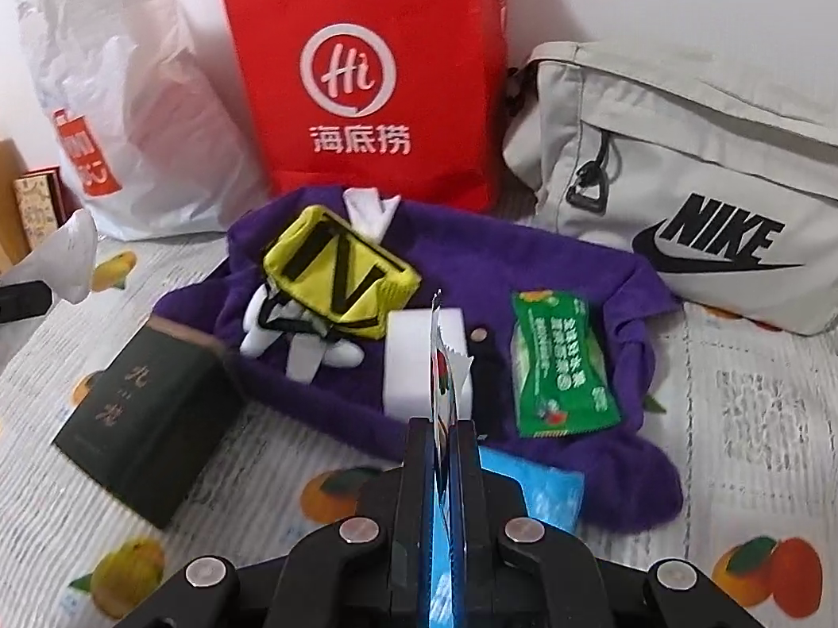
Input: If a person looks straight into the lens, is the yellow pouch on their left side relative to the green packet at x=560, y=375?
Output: No
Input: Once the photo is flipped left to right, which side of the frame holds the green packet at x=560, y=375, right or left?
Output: Left
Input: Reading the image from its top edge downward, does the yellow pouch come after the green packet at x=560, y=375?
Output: No
